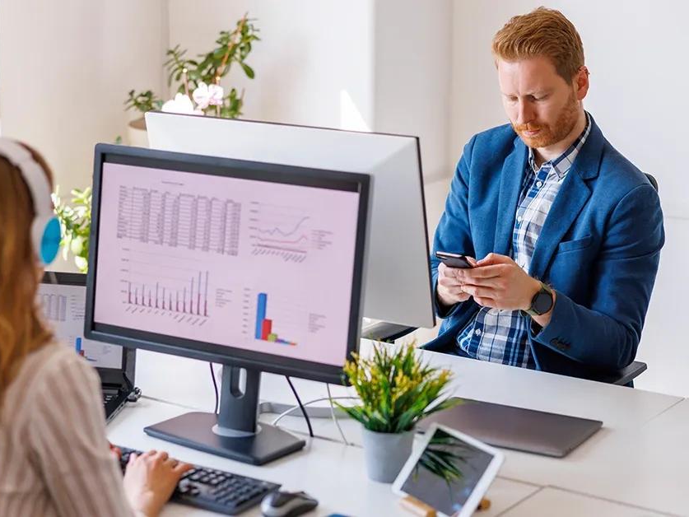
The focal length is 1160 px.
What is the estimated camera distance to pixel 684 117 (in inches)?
148

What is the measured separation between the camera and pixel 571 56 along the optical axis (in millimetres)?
2569

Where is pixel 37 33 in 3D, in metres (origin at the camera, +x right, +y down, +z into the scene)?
(-0.92, -0.67, 3.44)

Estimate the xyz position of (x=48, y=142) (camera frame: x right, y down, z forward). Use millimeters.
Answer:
(-909, -355, 3526)

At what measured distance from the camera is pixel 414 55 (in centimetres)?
398

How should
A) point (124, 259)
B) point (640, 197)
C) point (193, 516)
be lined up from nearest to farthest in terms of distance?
point (193, 516)
point (124, 259)
point (640, 197)

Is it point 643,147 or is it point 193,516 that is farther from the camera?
point 643,147

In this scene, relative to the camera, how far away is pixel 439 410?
1817 millimetres

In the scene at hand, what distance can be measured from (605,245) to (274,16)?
5.81 feet

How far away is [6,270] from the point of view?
1.28 m

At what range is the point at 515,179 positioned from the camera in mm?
2647

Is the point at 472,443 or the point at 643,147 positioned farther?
the point at 643,147

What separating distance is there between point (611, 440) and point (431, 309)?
384mm

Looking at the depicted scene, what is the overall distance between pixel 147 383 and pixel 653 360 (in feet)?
7.28

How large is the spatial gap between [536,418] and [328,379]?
0.44 metres

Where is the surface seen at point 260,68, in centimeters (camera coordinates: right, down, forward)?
(-28, -64, 391)

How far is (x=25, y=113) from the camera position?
3.42m

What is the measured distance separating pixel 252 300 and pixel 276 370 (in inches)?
4.8

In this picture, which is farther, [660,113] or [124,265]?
[660,113]

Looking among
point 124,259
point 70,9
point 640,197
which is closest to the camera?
point 124,259

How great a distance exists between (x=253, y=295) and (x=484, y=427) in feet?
1.54

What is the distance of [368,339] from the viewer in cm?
257

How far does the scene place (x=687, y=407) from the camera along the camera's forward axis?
2.18 m
